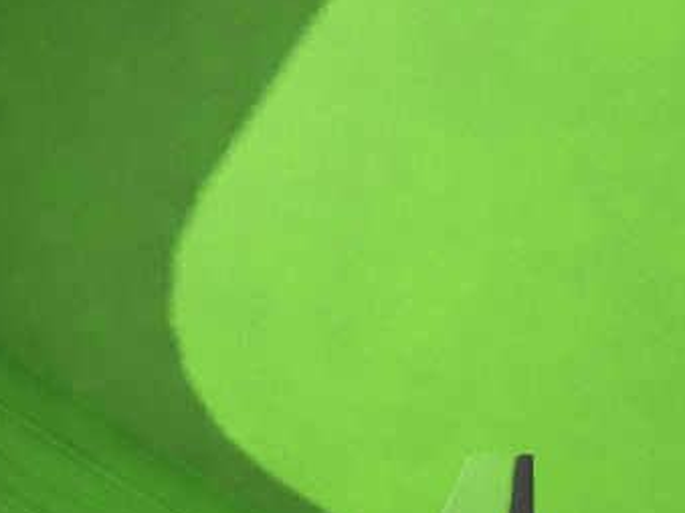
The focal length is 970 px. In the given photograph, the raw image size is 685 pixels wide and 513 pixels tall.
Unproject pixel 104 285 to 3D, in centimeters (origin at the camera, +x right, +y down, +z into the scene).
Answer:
(-5.3, 0.7, 23.8)

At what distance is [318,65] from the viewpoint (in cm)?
21.0

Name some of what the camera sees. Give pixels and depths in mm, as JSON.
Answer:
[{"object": "bin", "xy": [562, 204], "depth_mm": 207}]

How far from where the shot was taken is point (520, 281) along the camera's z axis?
21.4 cm

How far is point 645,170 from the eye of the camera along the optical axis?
0.657 ft

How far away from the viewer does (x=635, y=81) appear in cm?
19.5

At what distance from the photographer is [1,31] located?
0.224 metres

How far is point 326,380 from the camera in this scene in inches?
9.15

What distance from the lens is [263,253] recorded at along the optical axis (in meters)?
0.226

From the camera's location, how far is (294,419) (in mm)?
237

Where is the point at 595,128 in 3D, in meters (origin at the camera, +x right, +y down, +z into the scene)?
(0.053, -0.027, 0.200)
